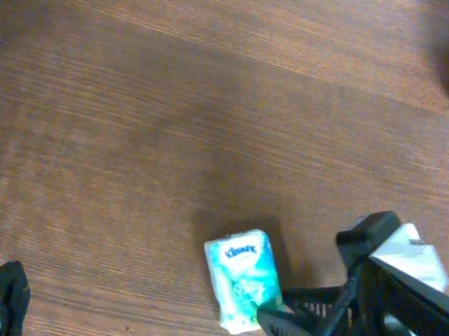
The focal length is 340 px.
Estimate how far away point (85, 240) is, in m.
0.293
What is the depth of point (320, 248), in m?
0.317
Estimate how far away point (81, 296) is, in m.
0.283
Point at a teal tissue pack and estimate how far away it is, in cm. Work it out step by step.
Location: (238, 255)
Opposite edges: (214, 288), (277, 275)
Span in the image = √((277 − 214)² + (288 − 275)²) = 64 px
True span ≈ 5.4 cm
Depth = focal length × true span ÷ span in the image = 340 × 5.4 ÷ 64 = 28.7 cm
